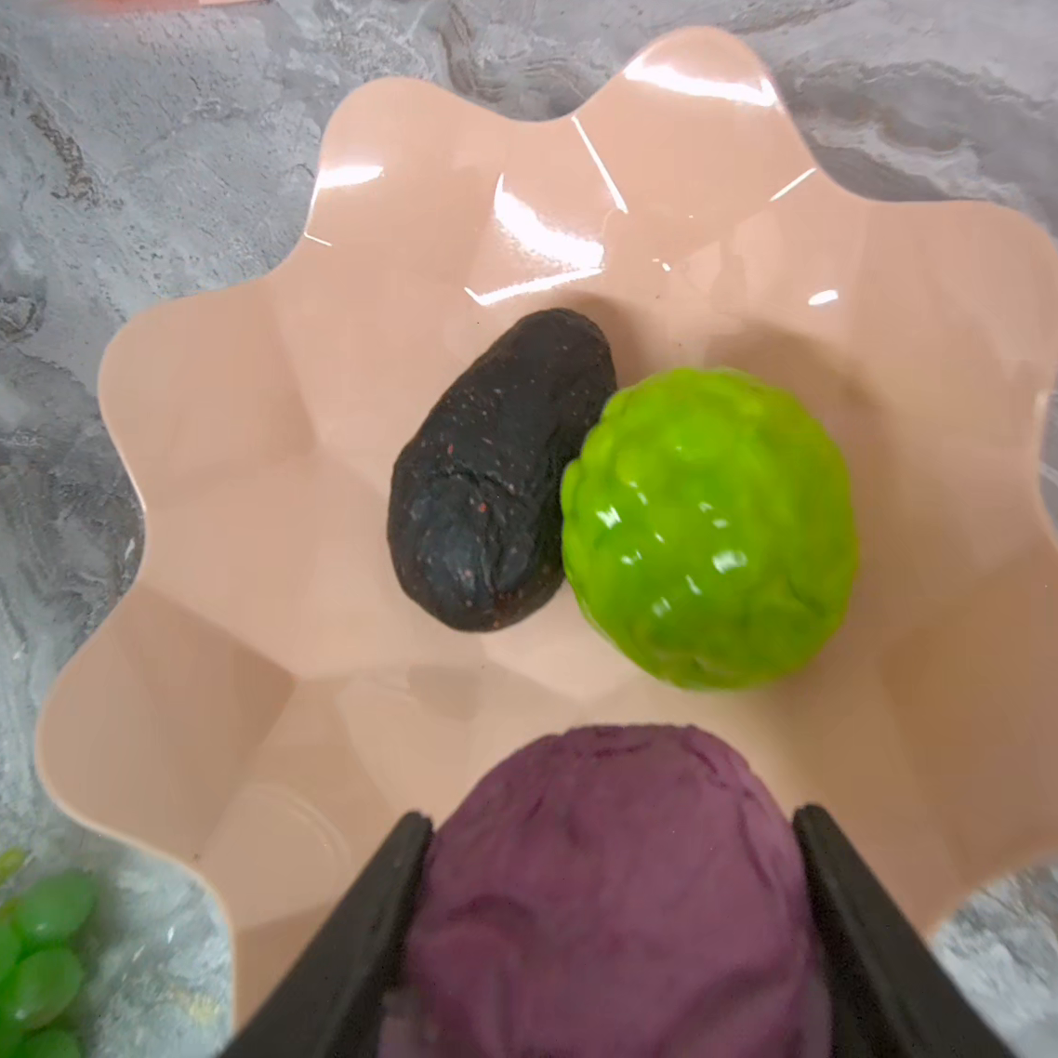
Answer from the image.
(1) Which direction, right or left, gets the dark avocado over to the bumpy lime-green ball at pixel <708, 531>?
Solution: right
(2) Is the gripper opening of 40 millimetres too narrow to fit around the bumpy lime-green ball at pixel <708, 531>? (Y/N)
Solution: Y
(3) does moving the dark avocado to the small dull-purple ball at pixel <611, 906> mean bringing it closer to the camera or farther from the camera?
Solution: closer
